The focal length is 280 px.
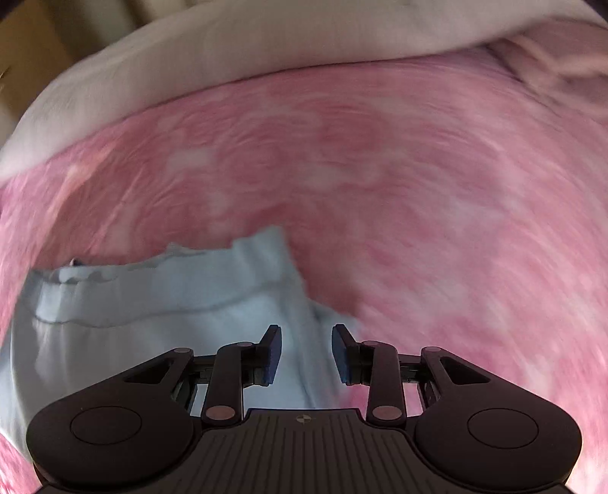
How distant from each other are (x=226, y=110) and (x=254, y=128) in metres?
0.08

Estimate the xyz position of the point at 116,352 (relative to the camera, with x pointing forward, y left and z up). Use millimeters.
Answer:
(219, 183, -87)

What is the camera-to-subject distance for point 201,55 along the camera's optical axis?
36.5cm

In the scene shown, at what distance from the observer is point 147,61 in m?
0.37

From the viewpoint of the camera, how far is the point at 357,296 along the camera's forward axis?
230 mm

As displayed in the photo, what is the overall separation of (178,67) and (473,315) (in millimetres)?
560

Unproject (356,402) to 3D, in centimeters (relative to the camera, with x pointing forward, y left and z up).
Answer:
(18.7, -3.7, -10.2)

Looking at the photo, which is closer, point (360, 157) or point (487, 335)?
point (487, 335)

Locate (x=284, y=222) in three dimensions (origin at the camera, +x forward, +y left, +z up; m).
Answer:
(0.278, 0.021, 0.040)

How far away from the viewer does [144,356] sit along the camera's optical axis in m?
0.21

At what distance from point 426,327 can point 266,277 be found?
0.446ft

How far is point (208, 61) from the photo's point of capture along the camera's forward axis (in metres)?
0.37

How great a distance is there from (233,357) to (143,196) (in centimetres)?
34.0

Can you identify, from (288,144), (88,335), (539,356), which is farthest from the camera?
(288,144)

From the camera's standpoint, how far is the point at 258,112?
370mm

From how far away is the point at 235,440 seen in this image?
49mm

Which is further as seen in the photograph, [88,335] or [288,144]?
[288,144]

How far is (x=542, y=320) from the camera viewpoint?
18.6 cm

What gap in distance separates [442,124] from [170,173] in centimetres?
37.2

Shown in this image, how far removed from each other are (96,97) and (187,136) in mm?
305

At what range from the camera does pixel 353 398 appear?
0.617 ft

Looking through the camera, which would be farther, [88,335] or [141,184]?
[141,184]

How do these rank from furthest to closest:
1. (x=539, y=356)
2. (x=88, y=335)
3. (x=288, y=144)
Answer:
(x=288, y=144) > (x=88, y=335) > (x=539, y=356)
